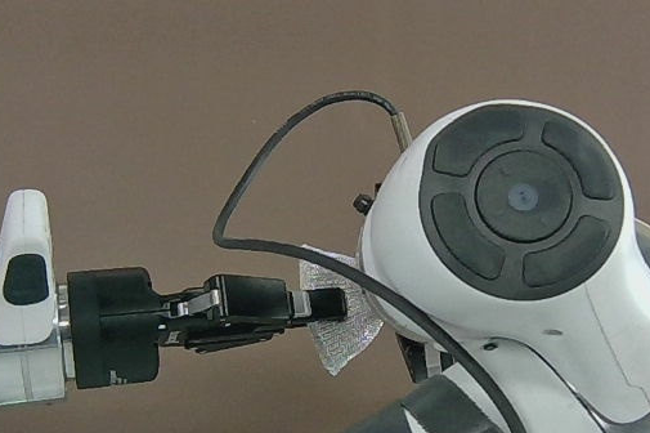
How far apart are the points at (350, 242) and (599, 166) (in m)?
0.583
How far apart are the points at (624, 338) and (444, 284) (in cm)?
6.7
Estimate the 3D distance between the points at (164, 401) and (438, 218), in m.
0.614
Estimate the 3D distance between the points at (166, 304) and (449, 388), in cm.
25.8
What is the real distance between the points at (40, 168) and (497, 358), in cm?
67.3
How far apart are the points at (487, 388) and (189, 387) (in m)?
0.566
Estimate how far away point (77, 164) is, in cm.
87.6
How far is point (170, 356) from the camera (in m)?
0.850
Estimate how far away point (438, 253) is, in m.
0.290
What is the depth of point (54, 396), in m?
0.533
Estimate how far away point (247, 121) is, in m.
0.879
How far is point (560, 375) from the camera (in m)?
0.325
